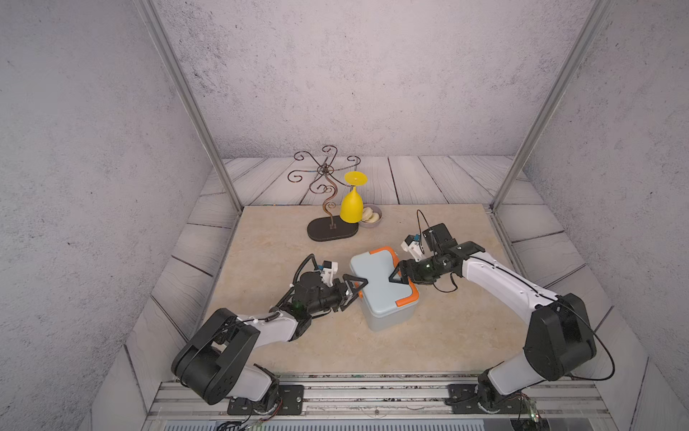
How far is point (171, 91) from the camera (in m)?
0.824
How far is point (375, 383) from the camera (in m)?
0.781
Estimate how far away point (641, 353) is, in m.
0.639
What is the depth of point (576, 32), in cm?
76.7
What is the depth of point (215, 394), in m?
0.424
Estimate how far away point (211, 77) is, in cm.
85.2
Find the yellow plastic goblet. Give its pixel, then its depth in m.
(350, 209), 0.929 m
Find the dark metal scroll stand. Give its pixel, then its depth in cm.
(332, 228), 113.4 cm
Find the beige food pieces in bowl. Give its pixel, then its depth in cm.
(369, 216), 111.5 cm
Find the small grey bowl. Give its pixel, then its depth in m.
(376, 209), 1.141 m
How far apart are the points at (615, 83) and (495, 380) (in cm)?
80.0
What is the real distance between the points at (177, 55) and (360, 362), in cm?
106.5
